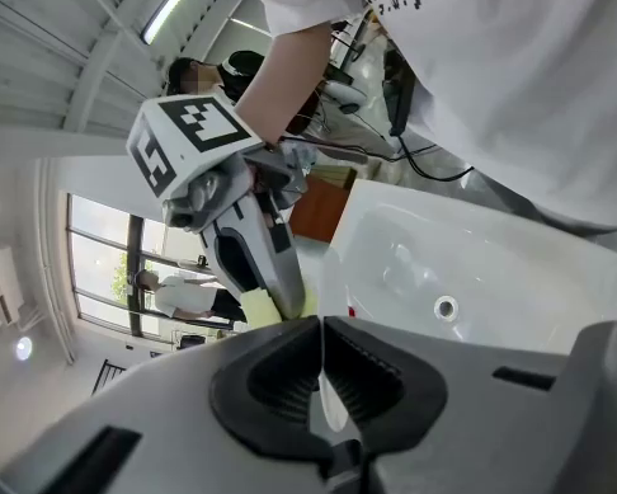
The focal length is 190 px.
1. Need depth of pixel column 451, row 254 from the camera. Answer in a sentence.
Measured from the camera, pixel column 451, row 254 is 0.344 meters away.
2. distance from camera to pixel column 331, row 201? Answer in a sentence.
Pixel column 331, row 201 appears at a camera distance of 1.237 meters.
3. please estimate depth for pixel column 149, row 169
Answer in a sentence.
From where the picture was taken, pixel column 149, row 169 is about 0.113 meters away.
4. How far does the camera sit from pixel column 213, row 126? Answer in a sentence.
Pixel column 213, row 126 is at a depth of 0.111 meters.
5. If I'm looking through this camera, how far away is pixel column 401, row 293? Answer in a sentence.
The depth of pixel column 401, row 293 is 0.475 meters.
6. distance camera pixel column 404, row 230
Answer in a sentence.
Measured from the camera, pixel column 404, row 230 is 0.422 meters away.
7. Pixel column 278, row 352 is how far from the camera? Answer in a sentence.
The distance between the lens and pixel column 278, row 352 is 0.074 meters.
